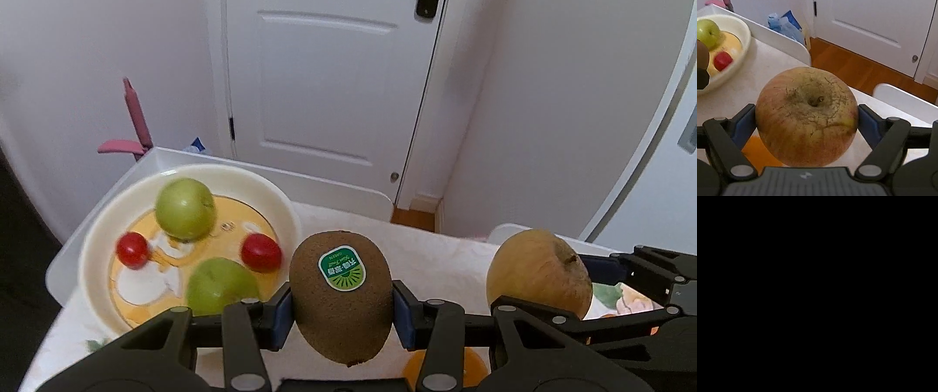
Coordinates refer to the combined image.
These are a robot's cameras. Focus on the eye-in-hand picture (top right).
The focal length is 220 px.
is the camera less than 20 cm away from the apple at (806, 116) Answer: yes
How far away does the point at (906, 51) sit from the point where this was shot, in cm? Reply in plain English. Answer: The camera is separated from the point at (906, 51) by 119.2 cm.
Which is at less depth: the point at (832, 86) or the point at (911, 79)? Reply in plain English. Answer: Checking the point at (832, 86) against the point at (911, 79), the one with less depth is the point at (832, 86).
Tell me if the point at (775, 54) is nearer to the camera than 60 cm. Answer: yes
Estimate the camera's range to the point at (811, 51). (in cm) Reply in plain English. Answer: The depth of the point at (811, 51) is 151.4 cm.
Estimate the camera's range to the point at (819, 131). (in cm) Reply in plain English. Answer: The point at (819, 131) is at a depth of 11.0 cm.
